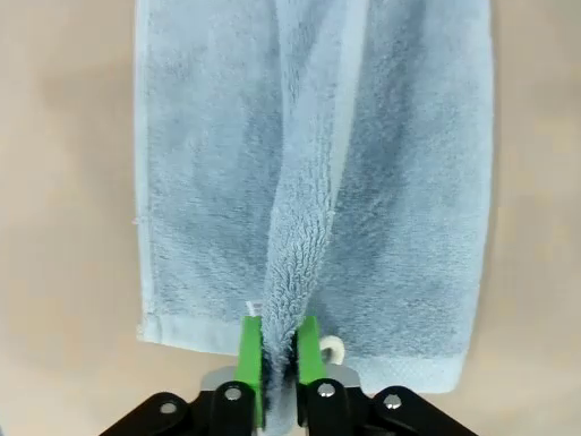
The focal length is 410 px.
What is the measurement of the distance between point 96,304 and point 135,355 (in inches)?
1.43

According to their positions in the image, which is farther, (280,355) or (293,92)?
(293,92)

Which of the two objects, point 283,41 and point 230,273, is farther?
point 230,273

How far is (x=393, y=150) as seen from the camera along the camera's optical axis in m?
0.18

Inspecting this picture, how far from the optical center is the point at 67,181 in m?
0.20

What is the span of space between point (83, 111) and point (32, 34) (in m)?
0.06

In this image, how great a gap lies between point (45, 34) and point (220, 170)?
126mm

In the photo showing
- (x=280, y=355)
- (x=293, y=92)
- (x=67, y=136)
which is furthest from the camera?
(x=67, y=136)

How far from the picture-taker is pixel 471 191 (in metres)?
0.18

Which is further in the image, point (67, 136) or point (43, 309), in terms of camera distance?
point (43, 309)

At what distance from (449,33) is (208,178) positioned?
0.434 feet

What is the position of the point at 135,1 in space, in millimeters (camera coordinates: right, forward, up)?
(-76, 174, 108)

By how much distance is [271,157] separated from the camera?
7.30 inches

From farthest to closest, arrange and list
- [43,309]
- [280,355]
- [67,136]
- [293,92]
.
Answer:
[43,309], [67,136], [293,92], [280,355]

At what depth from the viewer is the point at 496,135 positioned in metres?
0.18

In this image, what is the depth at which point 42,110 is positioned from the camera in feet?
0.61

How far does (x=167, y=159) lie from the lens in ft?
0.62

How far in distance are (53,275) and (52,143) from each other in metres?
0.07

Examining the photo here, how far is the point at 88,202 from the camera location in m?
0.20

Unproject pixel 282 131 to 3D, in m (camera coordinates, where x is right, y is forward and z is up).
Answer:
(-0.003, 0.182, 0.039)

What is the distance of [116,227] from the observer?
7.80 inches

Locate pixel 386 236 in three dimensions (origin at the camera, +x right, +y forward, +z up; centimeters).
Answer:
(4.5, 18.7, -0.8)

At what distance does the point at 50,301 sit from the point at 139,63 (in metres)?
0.14
